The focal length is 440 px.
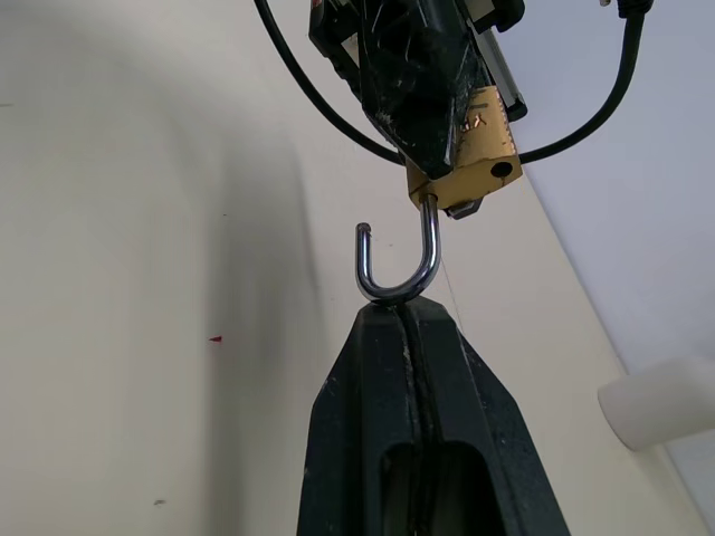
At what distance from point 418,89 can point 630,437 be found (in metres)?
0.529

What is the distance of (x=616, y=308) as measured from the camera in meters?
0.641

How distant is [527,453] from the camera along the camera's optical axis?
0.061m

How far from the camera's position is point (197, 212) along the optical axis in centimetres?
26.1

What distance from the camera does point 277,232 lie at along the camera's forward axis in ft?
0.969

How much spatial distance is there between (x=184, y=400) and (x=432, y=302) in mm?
153

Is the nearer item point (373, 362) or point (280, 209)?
point (373, 362)

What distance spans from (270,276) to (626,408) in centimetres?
43.4

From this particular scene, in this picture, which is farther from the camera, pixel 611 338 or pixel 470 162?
pixel 611 338

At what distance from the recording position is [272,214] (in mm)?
302

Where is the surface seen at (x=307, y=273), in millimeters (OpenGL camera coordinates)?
(-29, -4, -294)

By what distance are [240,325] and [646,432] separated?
18.30 inches

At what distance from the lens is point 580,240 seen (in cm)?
68.9

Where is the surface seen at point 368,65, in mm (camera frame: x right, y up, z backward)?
(4, 47, -103)

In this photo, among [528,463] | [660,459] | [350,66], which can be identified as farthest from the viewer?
[660,459]

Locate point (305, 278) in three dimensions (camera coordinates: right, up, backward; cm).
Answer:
(-3.0, -0.7, -28.9)

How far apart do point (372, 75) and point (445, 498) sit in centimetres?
8.7

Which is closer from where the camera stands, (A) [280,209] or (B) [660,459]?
(A) [280,209]

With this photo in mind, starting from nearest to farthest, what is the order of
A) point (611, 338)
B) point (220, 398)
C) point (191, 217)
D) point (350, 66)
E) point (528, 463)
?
point (528, 463) < point (350, 66) < point (220, 398) < point (191, 217) < point (611, 338)

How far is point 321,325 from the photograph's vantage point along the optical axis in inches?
10.87

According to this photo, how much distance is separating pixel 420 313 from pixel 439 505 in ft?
0.104

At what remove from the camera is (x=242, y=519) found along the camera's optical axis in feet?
0.606

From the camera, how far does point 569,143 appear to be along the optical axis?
0.213 m
